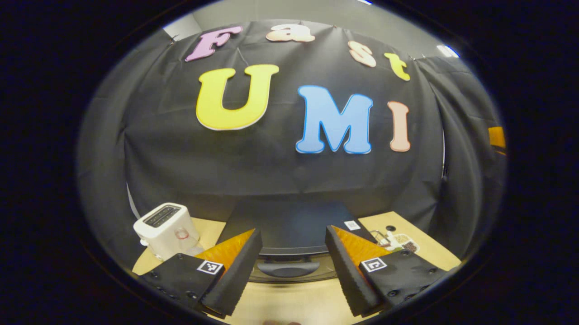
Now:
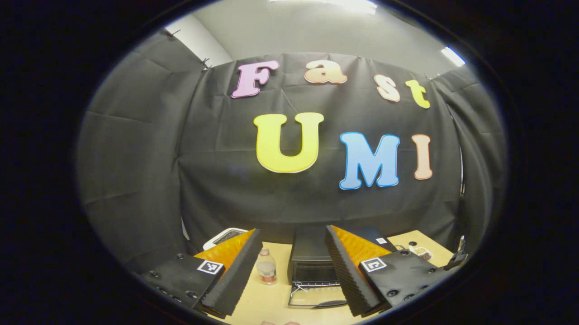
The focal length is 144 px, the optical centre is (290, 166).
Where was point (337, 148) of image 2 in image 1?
[293, 103]
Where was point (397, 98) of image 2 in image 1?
[372, 64]
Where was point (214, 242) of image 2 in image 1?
[145, 220]
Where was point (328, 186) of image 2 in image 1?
[282, 149]
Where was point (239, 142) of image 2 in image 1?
[181, 102]
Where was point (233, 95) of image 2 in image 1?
[187, 58]
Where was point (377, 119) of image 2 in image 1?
[346, 78]
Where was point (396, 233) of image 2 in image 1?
[369, 213]
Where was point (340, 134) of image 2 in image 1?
[298, 87]
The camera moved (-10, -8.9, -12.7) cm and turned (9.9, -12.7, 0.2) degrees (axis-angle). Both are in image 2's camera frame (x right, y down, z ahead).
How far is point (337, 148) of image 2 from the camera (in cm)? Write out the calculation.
In image 1: (293, 103)
Lens distortion: too large to triangulate
Estimated depth ≈ 66.4 cm
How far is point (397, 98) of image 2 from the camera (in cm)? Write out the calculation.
In image 1: (372, 64)
Lens distortion: too large to triangulate
Estimated depth ≈ 64.0 cm
